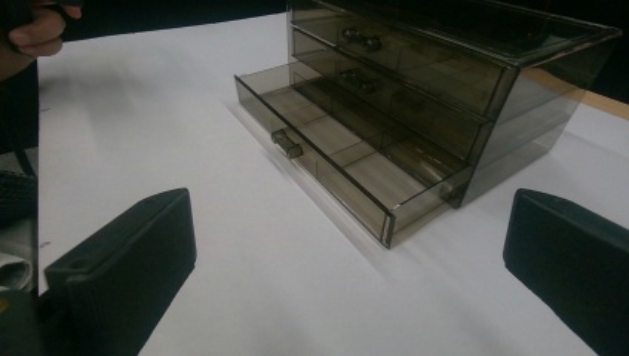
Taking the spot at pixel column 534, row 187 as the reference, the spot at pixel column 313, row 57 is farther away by 0.060 m.
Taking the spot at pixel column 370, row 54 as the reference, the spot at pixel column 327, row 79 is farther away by 0.060 m.
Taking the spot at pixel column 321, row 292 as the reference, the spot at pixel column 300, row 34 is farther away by 0.136 m.
